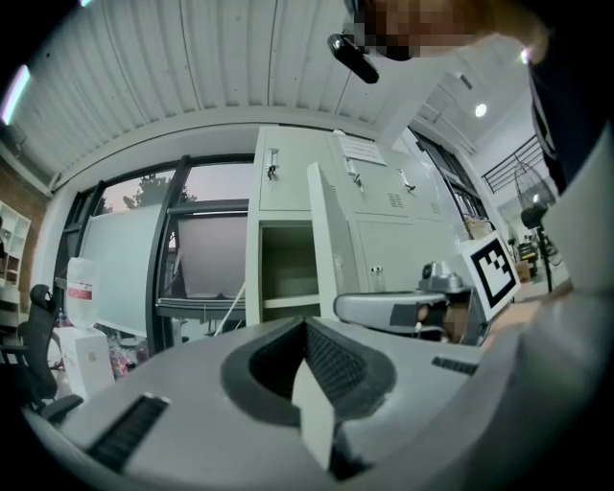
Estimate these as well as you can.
Tell me the distance between the camera and the spot at (x=418, y=157). Use feet.

5.3 feet

From the spot at (x=418, y=157), how far is the spot at (x=411, y=246) in feet?

7.1 feet

Give the 3D distance separating the spot at (x=246, y=165) and the spot at (x=413, y=151). Use feet.

7.7 feet

Which one's nearer, the spot at (x=388, y=315) or the spot at (x=413, y=151)?

the spot at (x=388, y=315)

Which of these two is further from the camera: the spot at (x=246, y=165), the spot at (x=411, y=246)?

the spot at (x=246, y=165)

Between the spot at (x=356, y=134) and the spot at (x=301, y=203), what's closest to the camera?

the spot at (x=301, y=203)

Judging from the image, how far is the spot at (x=301, y=203) from the spot at (x=388, y=315) in feet?

1.2 feet

